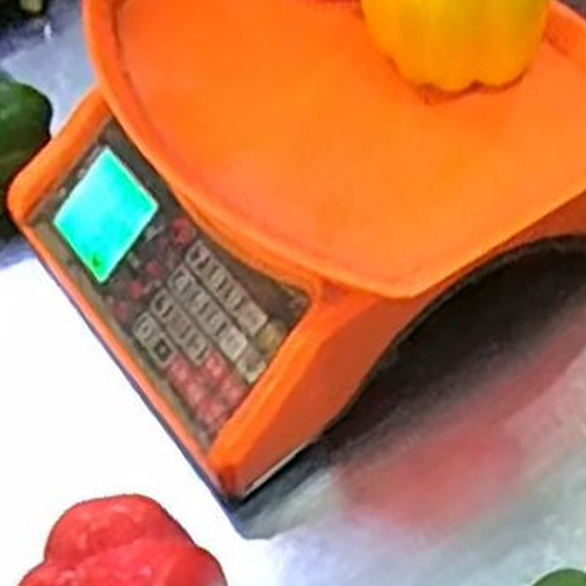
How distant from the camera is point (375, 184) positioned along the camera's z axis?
21.78 inches

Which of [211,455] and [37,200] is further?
[37,200]

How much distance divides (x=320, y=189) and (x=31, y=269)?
0.291 metres

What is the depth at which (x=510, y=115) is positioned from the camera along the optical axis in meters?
0.579

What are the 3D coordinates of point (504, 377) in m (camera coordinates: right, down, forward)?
(0.114, 0.046, 0.626)

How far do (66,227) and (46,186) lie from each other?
3.3 centimetres

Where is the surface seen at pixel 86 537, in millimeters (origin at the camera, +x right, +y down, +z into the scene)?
(-84, 101, 486)

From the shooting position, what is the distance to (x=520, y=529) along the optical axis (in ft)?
1.859

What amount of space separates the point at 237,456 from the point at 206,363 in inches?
2.16

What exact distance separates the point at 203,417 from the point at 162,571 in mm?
122

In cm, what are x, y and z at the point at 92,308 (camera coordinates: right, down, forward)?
(-11.0, 0.9, 65.2)

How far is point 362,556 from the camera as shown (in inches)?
22.42

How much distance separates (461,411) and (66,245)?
238 millimetres

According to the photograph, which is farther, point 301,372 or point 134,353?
point 134,353

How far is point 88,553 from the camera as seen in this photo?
482mm

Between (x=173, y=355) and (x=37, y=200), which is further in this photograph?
(x=37, y=200)

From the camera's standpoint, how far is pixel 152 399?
617 mm

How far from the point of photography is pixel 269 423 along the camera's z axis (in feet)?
1.833

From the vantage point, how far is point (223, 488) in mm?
570

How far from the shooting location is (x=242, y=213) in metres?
0.520

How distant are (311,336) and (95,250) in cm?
16.2
